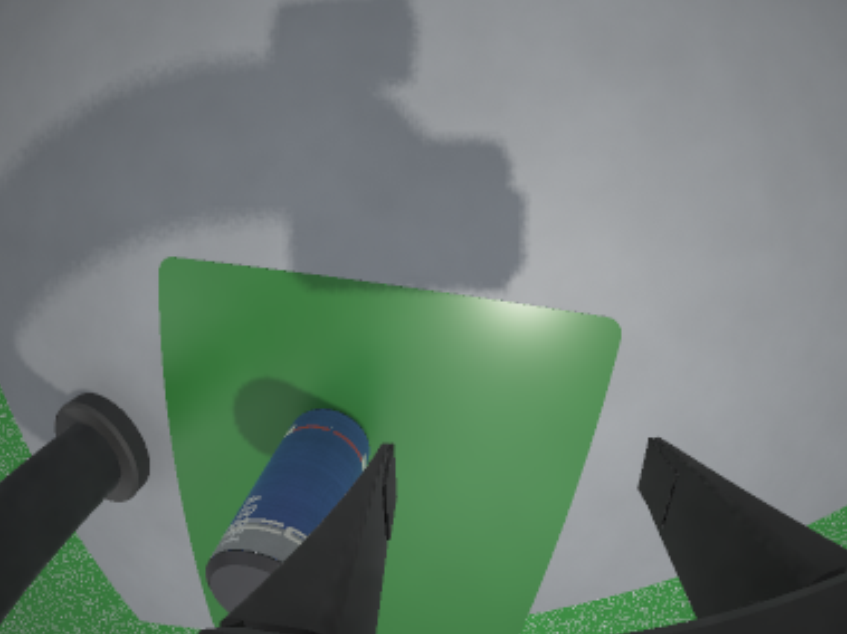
Question: Camera-to-surface at (313,23) range? [mm] Roughly is fine. Don't use digits.
Answer: two hundred fourteen millimetres

Question: How far forward until the jaws are level with the can? [mm] Roughly is fine. Don't use digits.
Answer: fifty-eight millimetres

Question: In the camera's picture, would you move the gripper up or down to point at the can?
Answer: down

Question: side-to-side offset of the can from fingertips
[mm] Roughly is fine. Don't use digits.
Answer: ninety-one millimetres to the left

